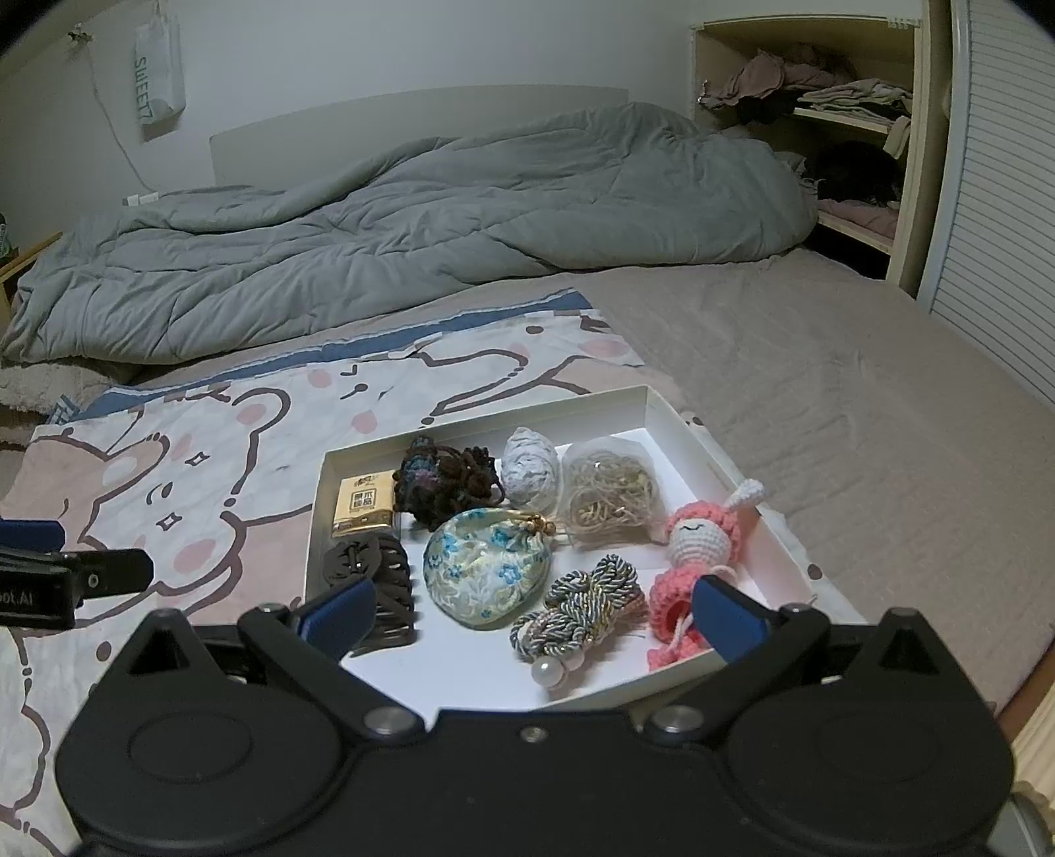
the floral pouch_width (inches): 3.5
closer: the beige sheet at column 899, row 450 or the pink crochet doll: pink crochet doll
